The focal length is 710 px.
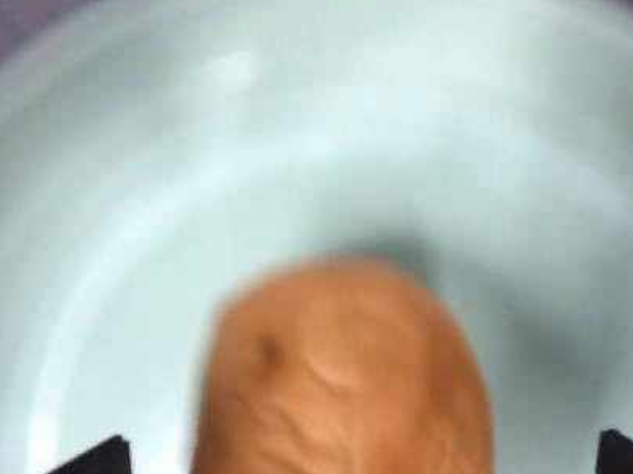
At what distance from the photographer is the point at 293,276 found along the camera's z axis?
11.6cm

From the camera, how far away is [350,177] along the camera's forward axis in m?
0.14

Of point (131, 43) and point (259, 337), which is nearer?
point (259, 337)

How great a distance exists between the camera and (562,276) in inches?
5.39

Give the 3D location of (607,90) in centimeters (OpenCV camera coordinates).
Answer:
(5.2, -2.6, 12.6)

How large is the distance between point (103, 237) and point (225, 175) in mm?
28

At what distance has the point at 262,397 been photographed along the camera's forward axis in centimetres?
10.2

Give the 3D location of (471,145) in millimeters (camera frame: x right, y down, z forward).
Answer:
(30, -18, 138)

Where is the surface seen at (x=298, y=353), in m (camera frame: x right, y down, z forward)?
(-0.003, 0.017, 0.104)

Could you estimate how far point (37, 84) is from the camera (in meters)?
0.14

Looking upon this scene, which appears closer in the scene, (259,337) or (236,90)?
(259,337)

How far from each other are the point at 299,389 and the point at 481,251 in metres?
0.06

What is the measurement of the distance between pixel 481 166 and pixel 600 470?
6.1cm

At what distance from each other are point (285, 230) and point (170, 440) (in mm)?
50

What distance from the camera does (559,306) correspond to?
137mm

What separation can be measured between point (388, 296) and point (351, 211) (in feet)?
0.12

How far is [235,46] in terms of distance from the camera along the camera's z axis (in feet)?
0.46

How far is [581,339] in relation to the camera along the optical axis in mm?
136

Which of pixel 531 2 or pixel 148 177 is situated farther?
pixel 148 177

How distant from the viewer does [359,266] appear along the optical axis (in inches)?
4.65
